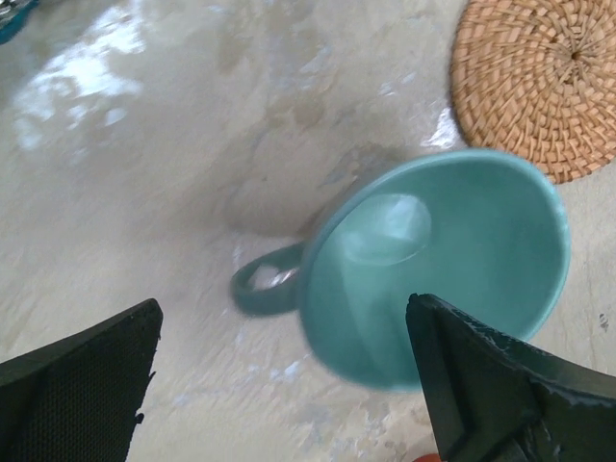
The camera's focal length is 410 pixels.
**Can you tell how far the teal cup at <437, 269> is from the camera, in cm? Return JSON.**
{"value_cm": 18.2}

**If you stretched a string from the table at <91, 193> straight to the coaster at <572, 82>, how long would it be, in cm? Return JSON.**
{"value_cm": 20.7}

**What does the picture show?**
A teal mug and a round woven mat sit on a pale, shiny surface, with two dark gripper fingers reaching in from the bottom of the view.

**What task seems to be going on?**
The gripper seems to be reaching for a mug, perhaps to pick it up and put it on the woven mat.

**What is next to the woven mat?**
A teal mug is next to the woven mat.

